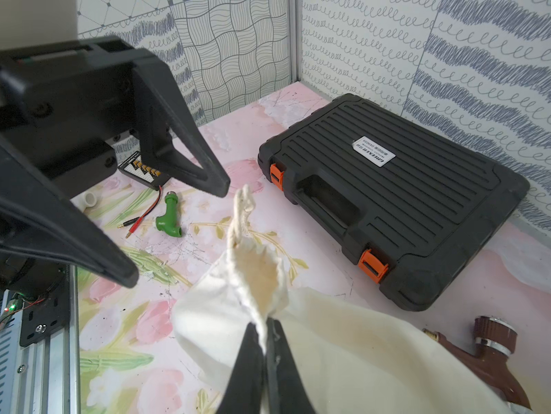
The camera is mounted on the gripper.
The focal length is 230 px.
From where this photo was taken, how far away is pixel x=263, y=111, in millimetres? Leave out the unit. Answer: 680
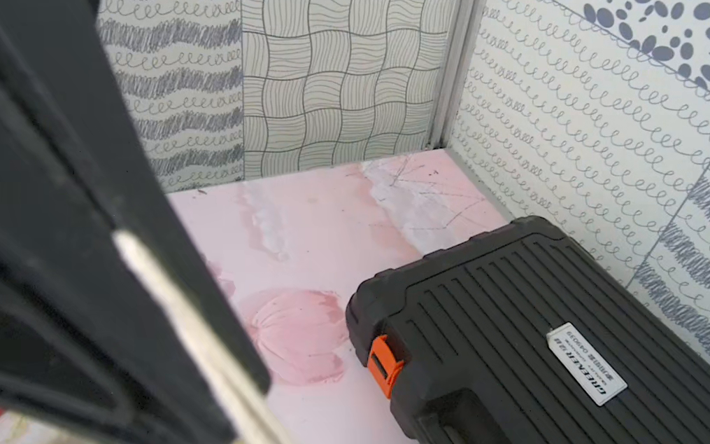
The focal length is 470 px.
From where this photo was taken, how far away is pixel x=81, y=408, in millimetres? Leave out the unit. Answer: 68
